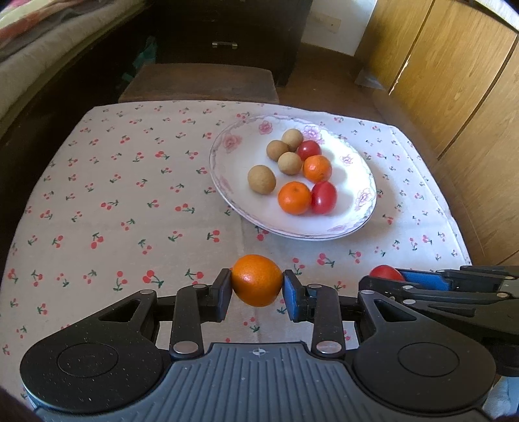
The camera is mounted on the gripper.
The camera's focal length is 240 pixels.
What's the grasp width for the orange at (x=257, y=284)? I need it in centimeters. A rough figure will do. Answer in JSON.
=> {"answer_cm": 3}
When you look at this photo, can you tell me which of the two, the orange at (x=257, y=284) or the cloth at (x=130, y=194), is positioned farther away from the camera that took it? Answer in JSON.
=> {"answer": "cloth"}
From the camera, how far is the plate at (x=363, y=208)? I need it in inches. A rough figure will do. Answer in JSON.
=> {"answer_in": 9}
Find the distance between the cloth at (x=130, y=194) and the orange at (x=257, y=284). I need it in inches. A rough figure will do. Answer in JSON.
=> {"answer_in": 7}
